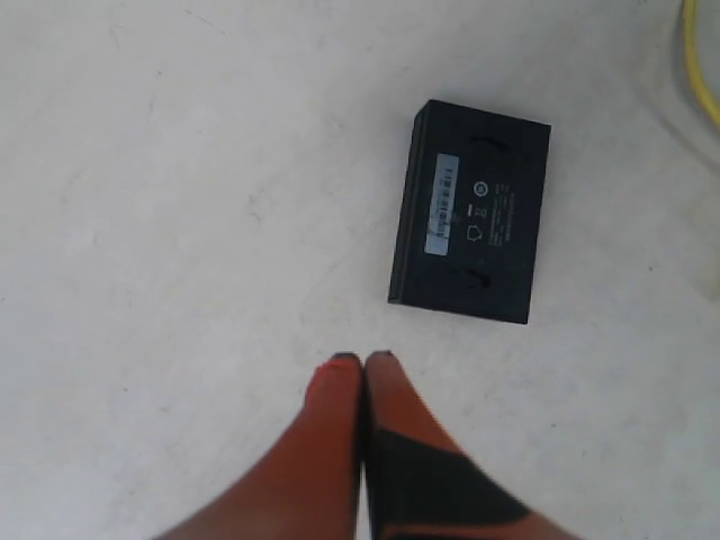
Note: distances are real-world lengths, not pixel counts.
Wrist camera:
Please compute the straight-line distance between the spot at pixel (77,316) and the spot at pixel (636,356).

23 centimeters

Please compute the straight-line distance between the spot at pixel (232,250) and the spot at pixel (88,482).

10 centimeters

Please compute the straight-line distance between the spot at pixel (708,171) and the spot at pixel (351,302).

18 centimeters

